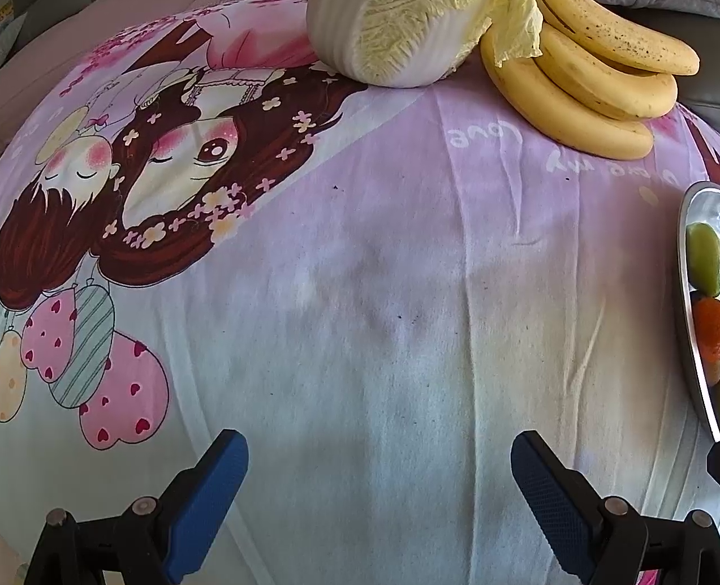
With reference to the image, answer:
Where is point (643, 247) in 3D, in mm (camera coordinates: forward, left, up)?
(168, -181, 36)

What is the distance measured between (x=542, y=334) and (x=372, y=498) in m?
0.110

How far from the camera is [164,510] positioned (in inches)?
2.44

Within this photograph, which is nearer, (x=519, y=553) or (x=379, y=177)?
(x=519, y=553)

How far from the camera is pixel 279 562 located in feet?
0.376

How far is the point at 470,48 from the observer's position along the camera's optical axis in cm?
17.3

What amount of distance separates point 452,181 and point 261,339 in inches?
5.00

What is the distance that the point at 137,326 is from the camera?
0.154 meters

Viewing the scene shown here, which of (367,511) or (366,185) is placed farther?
(366,185)

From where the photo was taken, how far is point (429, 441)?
134mm

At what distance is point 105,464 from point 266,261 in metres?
0.138

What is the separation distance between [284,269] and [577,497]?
14.8 cm

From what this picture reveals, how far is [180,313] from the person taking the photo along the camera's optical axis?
0.513ft

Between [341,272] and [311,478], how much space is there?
9.3 centimetres

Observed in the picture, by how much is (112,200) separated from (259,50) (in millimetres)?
169

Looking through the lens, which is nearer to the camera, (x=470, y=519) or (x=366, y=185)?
(x=470, y=519)

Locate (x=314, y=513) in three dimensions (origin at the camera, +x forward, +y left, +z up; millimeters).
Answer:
(124, 21, -92)

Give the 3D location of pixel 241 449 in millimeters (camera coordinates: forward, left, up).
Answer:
(107, 42, -53)

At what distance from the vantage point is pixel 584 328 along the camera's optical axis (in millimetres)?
151

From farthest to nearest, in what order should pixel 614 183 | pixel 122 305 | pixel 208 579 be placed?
pixel 614 183 → pixel 122 305 → pixel 208 579

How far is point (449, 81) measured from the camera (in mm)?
210

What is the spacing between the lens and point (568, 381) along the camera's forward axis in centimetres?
14.1

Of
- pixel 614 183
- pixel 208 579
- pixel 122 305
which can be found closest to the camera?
pixel 208 579
